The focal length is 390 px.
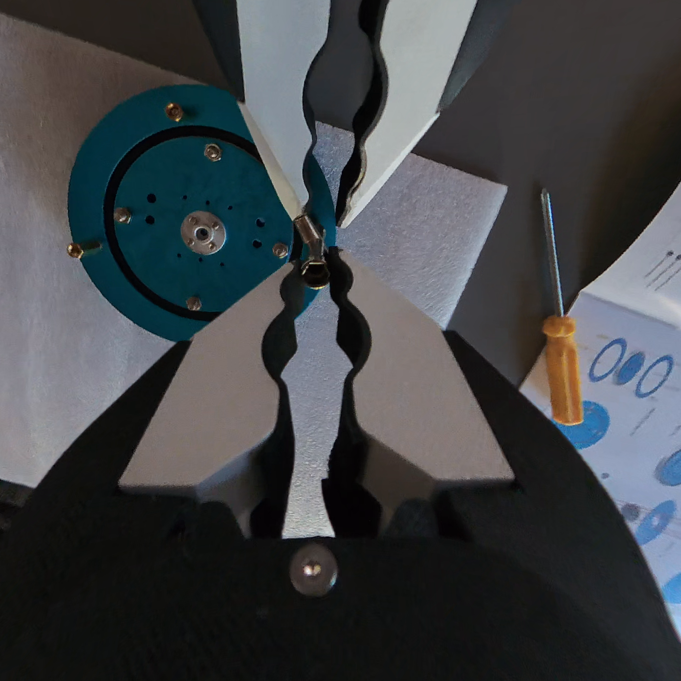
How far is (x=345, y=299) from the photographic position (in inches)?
4.23

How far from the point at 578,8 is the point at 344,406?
0.216m

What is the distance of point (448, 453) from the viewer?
0.072 metres

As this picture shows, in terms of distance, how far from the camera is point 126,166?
0.159 metres

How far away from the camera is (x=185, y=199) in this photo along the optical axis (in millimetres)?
168

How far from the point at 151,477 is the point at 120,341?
7.33 inches

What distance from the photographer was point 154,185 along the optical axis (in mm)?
163

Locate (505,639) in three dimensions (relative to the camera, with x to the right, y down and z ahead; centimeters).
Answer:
(1.8, 3.3, 5.0)

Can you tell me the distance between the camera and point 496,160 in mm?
198

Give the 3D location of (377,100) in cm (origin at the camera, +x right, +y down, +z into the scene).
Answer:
(1.2, -8.1, 12.4)

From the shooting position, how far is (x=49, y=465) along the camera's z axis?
27.2 centimetres

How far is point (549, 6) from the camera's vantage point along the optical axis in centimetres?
16.8

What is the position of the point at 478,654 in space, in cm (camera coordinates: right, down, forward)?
(1.5, 3.4, 4.8)

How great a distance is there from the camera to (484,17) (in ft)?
0.338

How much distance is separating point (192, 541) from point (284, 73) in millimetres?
120
